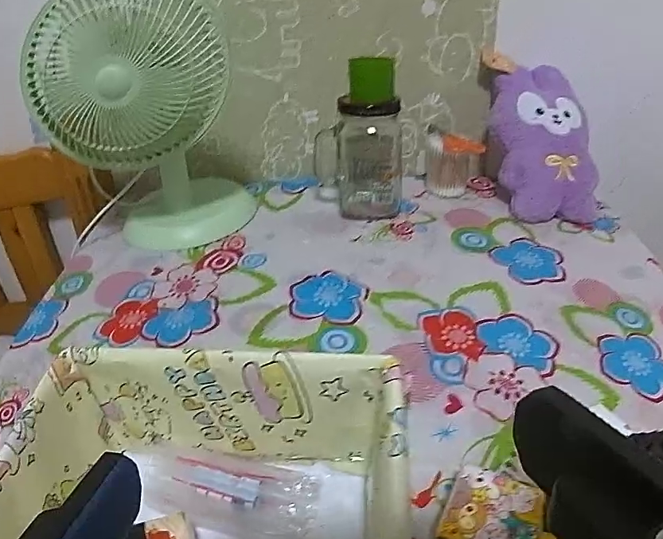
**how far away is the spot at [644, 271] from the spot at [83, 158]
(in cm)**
~62.8 centimetres

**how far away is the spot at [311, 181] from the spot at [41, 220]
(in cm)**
~45.0 centimetres

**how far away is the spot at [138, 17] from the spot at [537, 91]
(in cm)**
~48.6 centimetres

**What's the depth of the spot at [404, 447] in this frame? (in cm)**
~19.8 centimetres

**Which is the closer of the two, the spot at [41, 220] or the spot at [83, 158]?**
the spot at [83, 158]

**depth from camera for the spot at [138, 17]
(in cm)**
~37.8 centimetres

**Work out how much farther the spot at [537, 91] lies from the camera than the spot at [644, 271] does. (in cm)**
~10.0 centimetres

